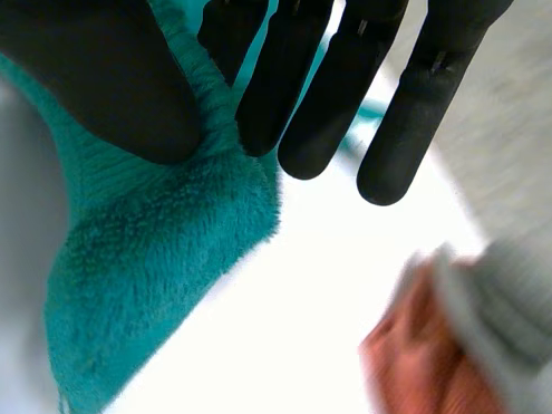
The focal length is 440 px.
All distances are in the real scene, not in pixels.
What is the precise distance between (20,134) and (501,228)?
56.9 cm

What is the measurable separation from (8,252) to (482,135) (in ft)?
1.78

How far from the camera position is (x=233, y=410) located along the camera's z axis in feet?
0.62

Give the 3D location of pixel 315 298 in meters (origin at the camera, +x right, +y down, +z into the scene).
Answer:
(0.024, 0.057, 0.279)

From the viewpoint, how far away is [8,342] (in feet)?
0.42

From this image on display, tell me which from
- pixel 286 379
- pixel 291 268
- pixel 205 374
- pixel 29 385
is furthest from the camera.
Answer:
pixel 291 268

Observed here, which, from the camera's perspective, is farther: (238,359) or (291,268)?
(291,268)

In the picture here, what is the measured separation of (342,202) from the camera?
37.5 cm

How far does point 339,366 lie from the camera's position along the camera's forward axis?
26.7cm

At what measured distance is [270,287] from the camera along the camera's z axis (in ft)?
0.81

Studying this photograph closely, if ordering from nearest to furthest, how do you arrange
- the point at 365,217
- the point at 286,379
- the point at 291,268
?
the point at 286,379, the point at 291,268, the point at 365,217

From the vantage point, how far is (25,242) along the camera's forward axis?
0.478 ft

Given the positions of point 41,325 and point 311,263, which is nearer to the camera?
point 41,325

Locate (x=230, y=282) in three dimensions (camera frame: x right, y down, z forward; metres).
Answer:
(-0.023, 0.038, 0.222)

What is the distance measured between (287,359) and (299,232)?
9.2cm

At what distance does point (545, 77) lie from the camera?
19.82 inches

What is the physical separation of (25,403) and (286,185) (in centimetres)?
21.2

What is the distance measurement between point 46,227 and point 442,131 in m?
0.52

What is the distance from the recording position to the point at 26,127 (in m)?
0.16

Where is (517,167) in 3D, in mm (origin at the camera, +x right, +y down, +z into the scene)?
(292, -48, 546)

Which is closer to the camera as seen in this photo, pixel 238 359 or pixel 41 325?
pixel 41 325

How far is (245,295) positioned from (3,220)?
0.397ft

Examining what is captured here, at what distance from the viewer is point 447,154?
571 millimetres
